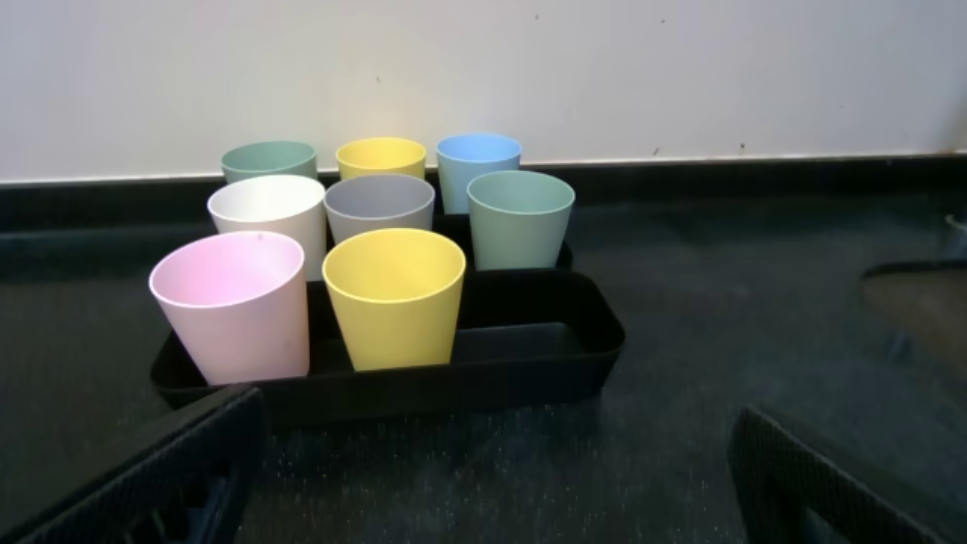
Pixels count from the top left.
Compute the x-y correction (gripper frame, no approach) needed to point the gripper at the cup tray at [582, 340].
2.4 inches right, 4.7 inches down
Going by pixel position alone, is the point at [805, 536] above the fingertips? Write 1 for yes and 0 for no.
0
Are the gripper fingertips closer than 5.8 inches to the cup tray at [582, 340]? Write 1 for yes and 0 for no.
0
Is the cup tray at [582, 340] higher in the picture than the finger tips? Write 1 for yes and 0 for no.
1
